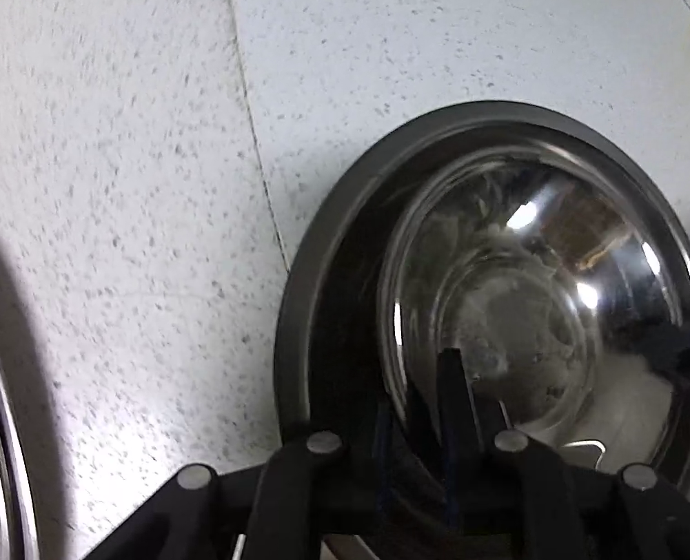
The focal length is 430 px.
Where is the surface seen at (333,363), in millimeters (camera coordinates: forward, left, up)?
(116, 3, -23)

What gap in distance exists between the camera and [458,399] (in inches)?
3.74

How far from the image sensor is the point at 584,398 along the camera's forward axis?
0.147 metres

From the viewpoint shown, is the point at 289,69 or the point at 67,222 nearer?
the point at 67,222

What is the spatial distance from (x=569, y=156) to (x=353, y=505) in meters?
0.141

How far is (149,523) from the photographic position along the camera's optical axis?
62 mm

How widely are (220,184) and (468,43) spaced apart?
14.8 cm

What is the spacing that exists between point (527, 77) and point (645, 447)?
197mm

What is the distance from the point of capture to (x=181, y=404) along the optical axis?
0.439ft

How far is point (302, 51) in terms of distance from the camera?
0.170 meters

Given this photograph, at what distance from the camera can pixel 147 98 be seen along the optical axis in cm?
15.1

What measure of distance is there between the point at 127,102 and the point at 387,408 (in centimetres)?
15.3

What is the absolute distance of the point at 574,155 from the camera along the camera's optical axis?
5.52 inches

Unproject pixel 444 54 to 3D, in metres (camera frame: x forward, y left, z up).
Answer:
(0.187, -0.047, 0.114)

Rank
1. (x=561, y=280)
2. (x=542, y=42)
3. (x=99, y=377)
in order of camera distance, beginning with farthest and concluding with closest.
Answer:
1. (x=542, y=42)
2. (x=561, y=280)
3. (x=99, y=377)

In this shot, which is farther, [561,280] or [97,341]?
[561,280]

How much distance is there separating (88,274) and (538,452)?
5.88 inches

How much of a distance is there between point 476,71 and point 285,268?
5.49 inches

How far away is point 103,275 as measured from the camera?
13.6cm

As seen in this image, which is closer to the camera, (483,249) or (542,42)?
(483,249)

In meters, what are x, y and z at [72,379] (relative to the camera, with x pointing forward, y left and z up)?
(0.126, 0.099, -0.037)

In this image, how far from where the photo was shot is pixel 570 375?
15.0 cm

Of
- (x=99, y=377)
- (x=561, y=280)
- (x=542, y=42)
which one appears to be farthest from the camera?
(x=542, y=42)
